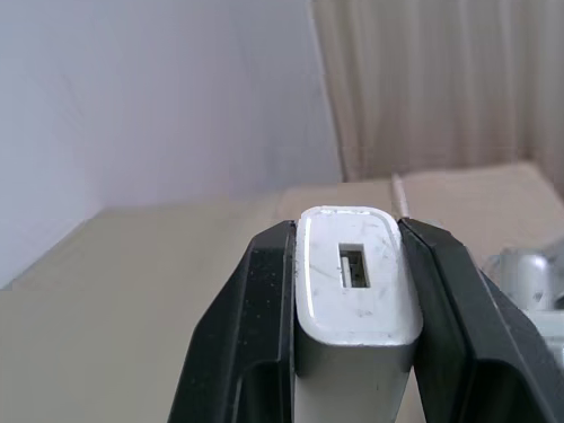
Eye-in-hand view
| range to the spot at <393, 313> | 2.9 inches |
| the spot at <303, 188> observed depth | 33.5 inches |
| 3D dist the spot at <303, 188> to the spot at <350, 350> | 30.9 inches |
